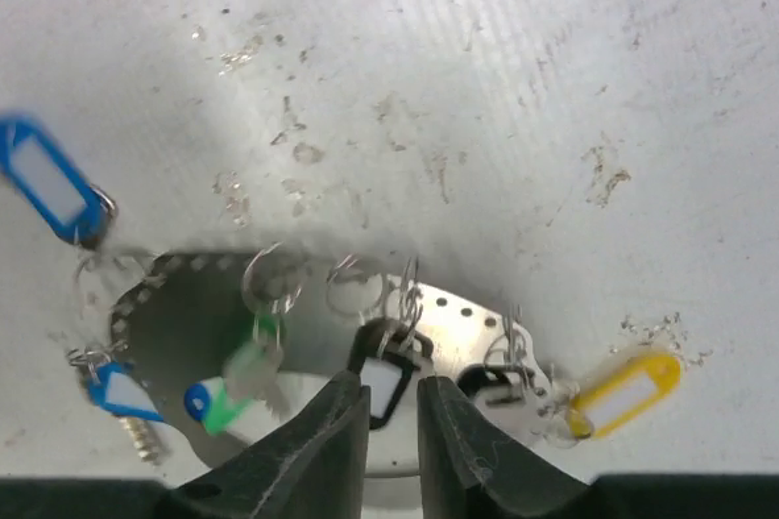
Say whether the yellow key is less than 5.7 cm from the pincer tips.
no

